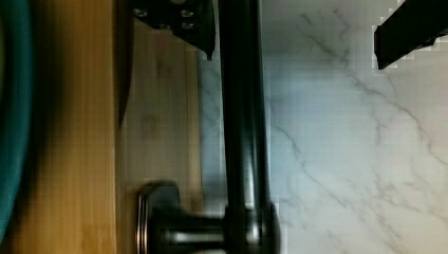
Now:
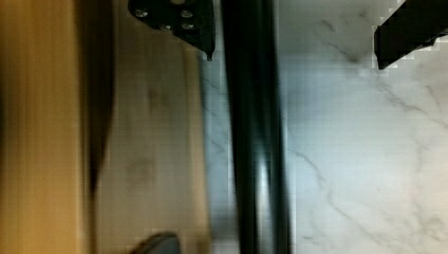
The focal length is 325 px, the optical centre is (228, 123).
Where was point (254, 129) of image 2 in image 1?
[239, 93]
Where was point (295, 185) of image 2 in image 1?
[275, 156]
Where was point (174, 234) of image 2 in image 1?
[174, 182]
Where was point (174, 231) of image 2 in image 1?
[174, 179]
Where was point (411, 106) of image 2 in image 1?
[373, 90]
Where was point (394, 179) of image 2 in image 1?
[357, 151]
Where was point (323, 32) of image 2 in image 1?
[303, 27]
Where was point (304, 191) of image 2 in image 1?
[283, 160]
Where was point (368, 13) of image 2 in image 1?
[340, 12]
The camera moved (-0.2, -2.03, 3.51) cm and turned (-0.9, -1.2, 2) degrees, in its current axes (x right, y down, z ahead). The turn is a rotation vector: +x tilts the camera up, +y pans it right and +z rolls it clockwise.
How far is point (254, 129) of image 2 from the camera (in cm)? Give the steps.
Match in image 1: (239, 93)
Lens distortion: small
Without the rotation = (239, 93) rotated by (0.9, 1.2, -2) degrees = (245, 87)
Disparity in y = 87 − 129 = -42 px
Pixels from centre = 87 − 123 = -36 px
Depth = (focal length × move down − pixels from centre × move ahead) ÷ disparity = (325 × (-2.03) − (-36) × 3.51) ÷ (-42) = (-659.75 − (-126.36)) ÷ (-42) = -533.39 ÷ (-42) = 12.7 cm
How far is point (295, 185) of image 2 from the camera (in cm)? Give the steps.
Match in image 1: (275, 156)
Lens distortion: small
Without the rotation = (275, 156) rotated by (0.9, 1.2, -2) degrees = (283, 149)
Disparity in y = 149 − 185 = -36 px
Pixels from centre = 149 − 123 = 26 px
Depth = (focal length × move down − pixels from centre × move ahead) ÷ disparity = (325 × (-2.03) − 26 × 3.51) ÷ (-36) = (-659.75 − 91.26) ÷ (-36) = -751.01 ÷ (-36) = 20.9 cm
